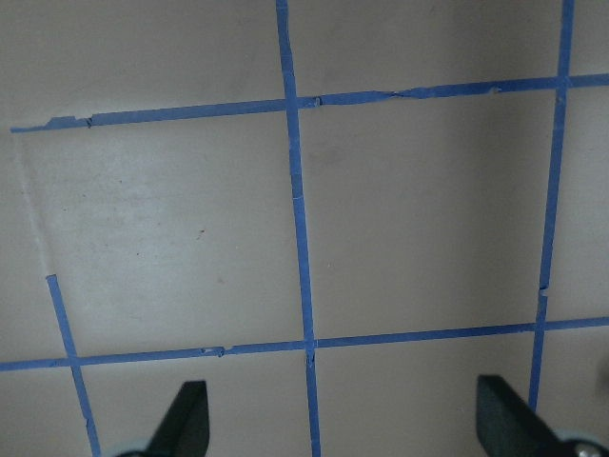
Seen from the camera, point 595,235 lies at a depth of 42.8 centimetres.
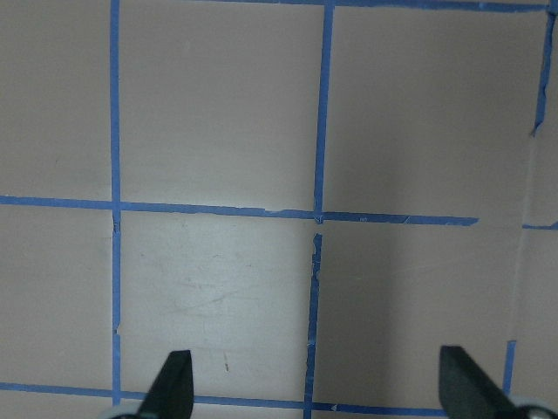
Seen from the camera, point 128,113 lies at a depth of 46.7 centimetres.
